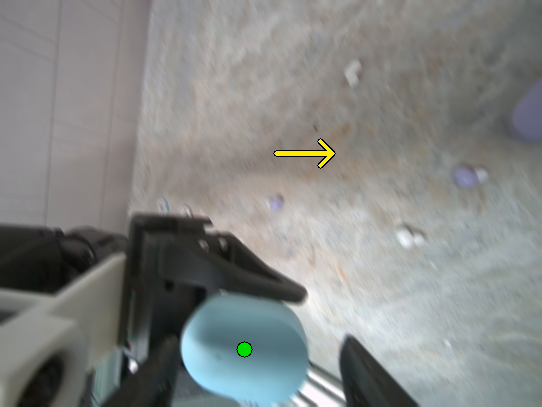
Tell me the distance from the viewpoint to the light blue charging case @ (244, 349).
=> 100 mm.
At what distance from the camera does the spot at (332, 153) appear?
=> 339 mm.
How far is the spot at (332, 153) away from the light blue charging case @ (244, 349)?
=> 289 mm.
